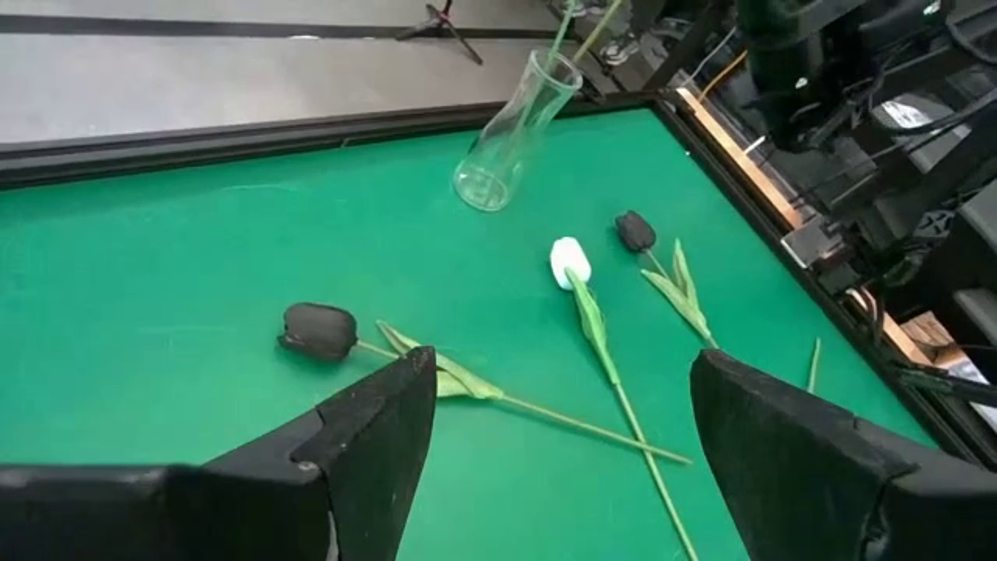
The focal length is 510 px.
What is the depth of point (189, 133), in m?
0.36
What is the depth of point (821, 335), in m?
0.67
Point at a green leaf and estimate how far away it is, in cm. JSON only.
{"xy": [458, 382], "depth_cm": 36.5}
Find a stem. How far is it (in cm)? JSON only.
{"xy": [527, 405], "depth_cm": 39.2}
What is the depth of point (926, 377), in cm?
64.8
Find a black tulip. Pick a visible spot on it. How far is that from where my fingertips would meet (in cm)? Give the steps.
Where the fingertips would meet: pixel (549, 374), depth ≈ 11.0 cm
Black tulip: pixel (320, 326), depth ≈ 32.0 cm
Ahead = object depth − fingertip depth = 32.0 − 11.0 = 21.0 cm
Right of the fingertips ≈ -12.6 cm
Down from the fingertips ≈ 0.7 cm
Straight-line distance = √(ahead² + right² + down²) = √(21.0² + (-12.6)² + 0.7²) = 24.5 cm
